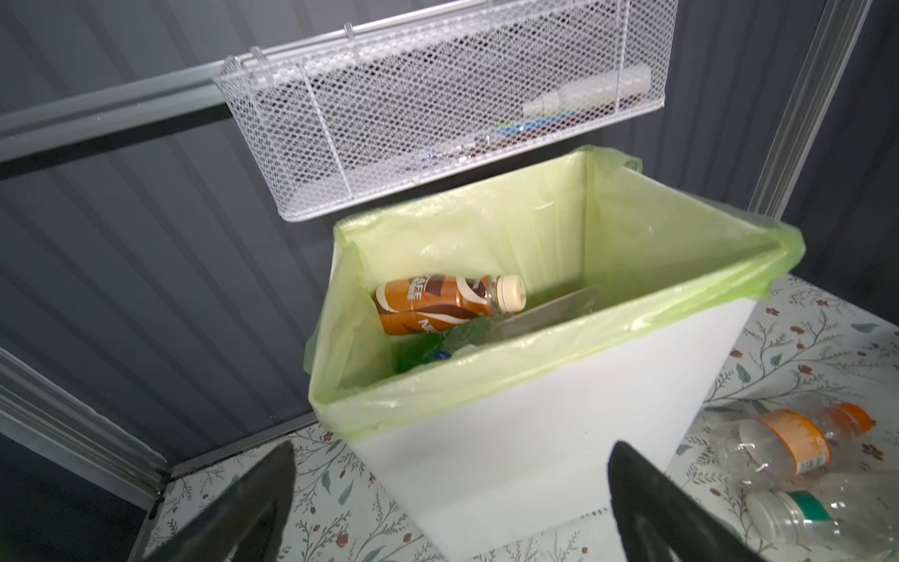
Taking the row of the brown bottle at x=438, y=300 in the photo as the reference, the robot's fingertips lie below it.
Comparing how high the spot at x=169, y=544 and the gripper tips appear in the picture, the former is lower.
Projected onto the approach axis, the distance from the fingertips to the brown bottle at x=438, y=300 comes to 20.8 centimeters.
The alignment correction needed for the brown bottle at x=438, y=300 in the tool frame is 0.7 centimeters to the left and 6.7 centimeters down.
